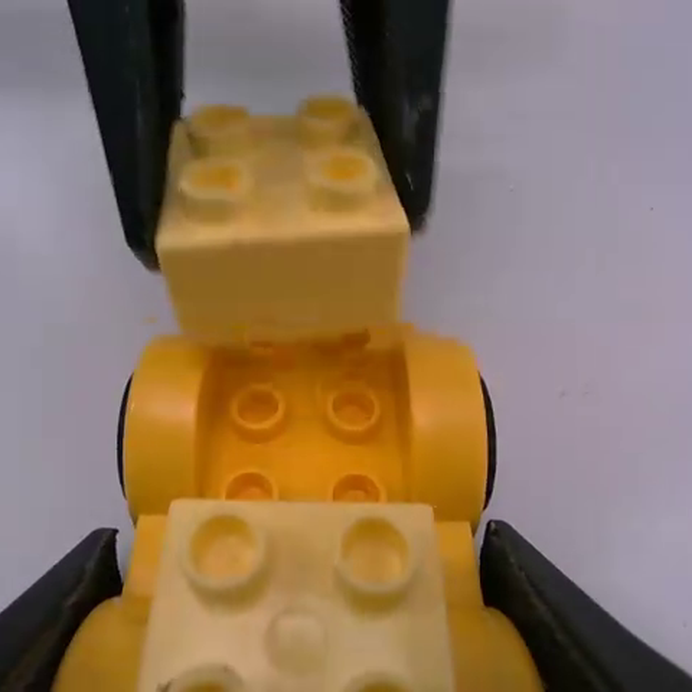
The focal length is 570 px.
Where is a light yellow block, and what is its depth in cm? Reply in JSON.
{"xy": [281, 244], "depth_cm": 7.4}
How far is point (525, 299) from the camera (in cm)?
14.2
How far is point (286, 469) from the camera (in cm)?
8.9
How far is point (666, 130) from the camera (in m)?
0.188
